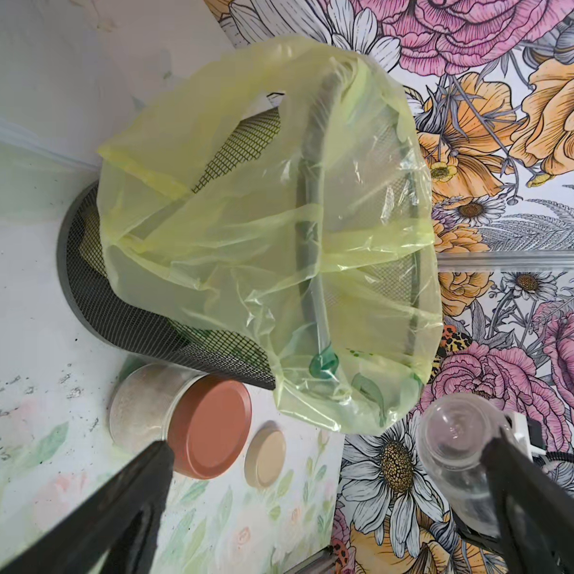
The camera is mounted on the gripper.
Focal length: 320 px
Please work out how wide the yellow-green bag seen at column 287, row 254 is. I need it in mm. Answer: ~179 millimeters
